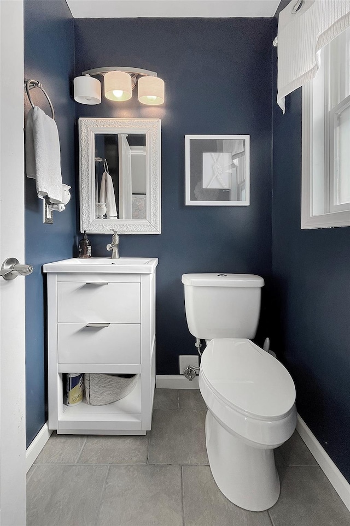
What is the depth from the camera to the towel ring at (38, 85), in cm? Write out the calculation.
Edges: (37, 80), (54, 120)
Physical size across the line of sight ≈ 18.1 cm
Apparent size = √((54 - 37)² + (120 - 80)²) = 43 px
Focal length ≈ 300 px
Distance = focal length · physical size / apparent size = 300 · 18.1 / 43 = 126.3 cm
